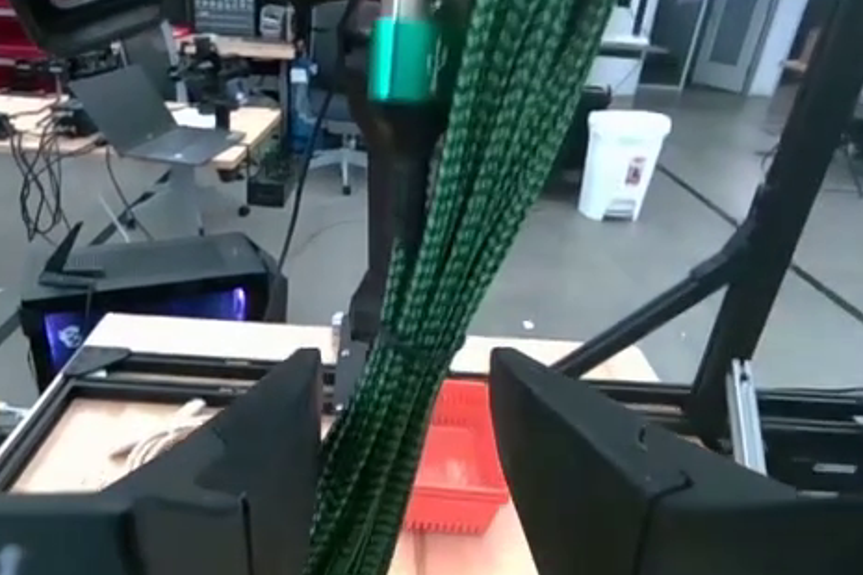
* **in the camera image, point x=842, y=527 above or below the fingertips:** below
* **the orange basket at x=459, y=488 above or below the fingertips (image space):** below
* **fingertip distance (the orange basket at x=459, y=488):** 44 cm
